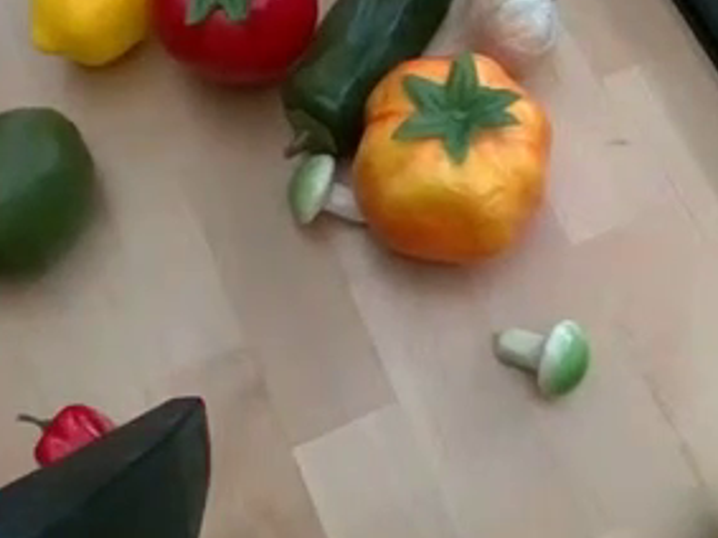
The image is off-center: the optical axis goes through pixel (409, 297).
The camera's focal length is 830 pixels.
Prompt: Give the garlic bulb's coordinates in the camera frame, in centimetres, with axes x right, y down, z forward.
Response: (4.6, -11.5, 34.6)

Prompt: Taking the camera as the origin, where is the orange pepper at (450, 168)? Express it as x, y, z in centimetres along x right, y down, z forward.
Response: (1.6, -4.5, 29.9)

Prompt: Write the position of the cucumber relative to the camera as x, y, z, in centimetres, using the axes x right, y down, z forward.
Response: (-0.9, -11.7, 35.3)

